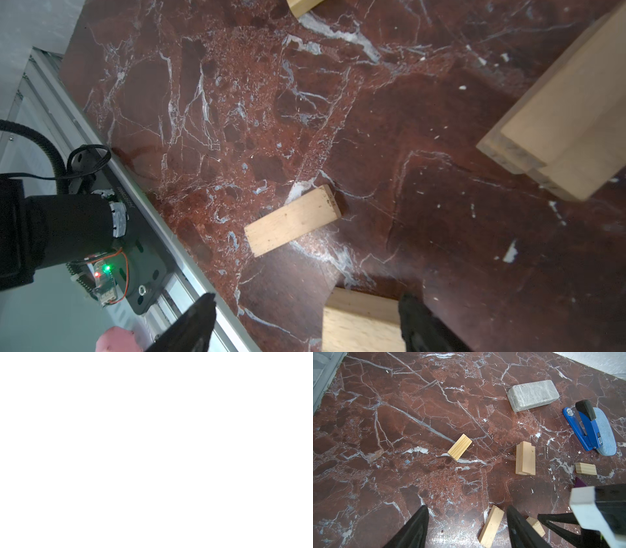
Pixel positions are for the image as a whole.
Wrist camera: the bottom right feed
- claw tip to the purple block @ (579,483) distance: 39 centimetres
